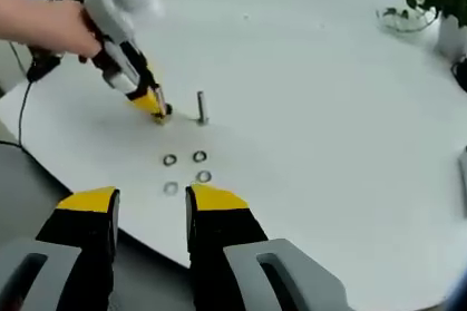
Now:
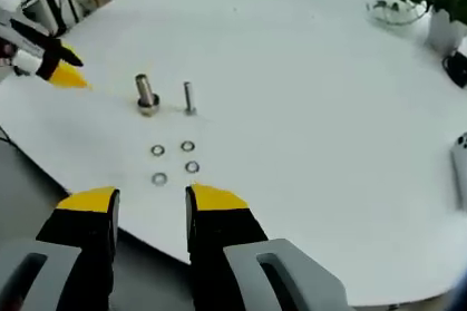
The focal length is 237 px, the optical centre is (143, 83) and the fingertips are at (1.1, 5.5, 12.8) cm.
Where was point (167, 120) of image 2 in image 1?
[180, 130]
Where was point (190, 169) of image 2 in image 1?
[202, 179]
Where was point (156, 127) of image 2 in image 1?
[168, 137]
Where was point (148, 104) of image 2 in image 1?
[161, 113]
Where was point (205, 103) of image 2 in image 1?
[218, 112]
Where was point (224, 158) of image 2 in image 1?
[235, 168]
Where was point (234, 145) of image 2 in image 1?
[246, 155]
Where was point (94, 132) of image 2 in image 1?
[106, 139]
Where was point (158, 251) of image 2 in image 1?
[161, 256]
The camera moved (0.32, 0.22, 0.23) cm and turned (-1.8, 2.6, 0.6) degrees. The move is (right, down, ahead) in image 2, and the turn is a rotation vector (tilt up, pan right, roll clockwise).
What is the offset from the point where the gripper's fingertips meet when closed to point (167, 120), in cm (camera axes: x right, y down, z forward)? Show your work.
Same point in image 1: (180, 130)
Lens distortion: small
With the camera's turn undone = (180, 130) rotated by (1.8, -2.6, -0.6) degrees = (169, 122)
Parallax in x = 169 - 167 = 2 px, too small to triangulate
Depth by eye ≈ 35.3 cm
Right of the camera ≈ 3.7 cm
Down from the camera ≈ 5.6 cm
Offset = (right, down, depth) - fingertips = (3.7, 5.6, 35.3) - (1.1, 5.5, 12.8) = (2.6, 0.1, 22.5) cm
Is that point where the fingertips would close? no
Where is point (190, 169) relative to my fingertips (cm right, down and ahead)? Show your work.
Same point in image 1: (202, 179)
Lens distortion: small
With the camera's turn undone = (202, 179) rotated by (1.8, -2.6, -0.6) degrees = (191, 169)
Parallax in x = 191 - 190 = 1 px, too small to triangulate
Depth by eye ≈ 28.1 cm
Right of the camera ≈ 5.9 cm
Down from the camera ≈ 10.9 cm
Offset = (right, down, depth) - fingertips = (5.9, 10.9, 28.1) - (1.1, 5.5, 12.8) = (4.8, 5.4, 15.3) cm
Is that point where the fingertips would close? no
